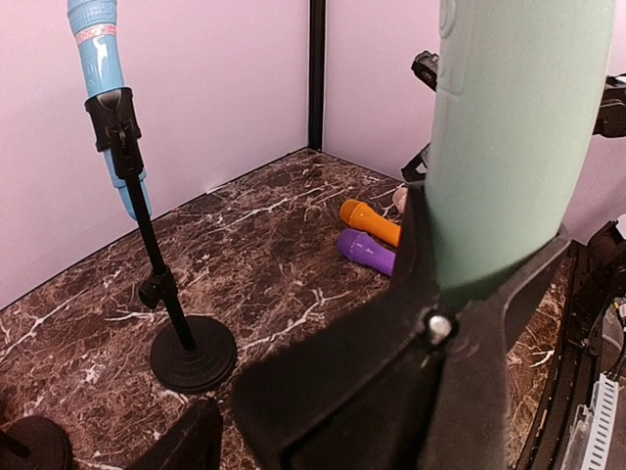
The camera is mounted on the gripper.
As seen in the photo, from the gripper the stand @ (194,350) is off to the left.
If the purple microphone were picked up and set down at the stand @ (194,350), it would have traveled across the image to the left.
The vertical direction in the picture that takes the stand @ (194,350) to the purple microphone is up.
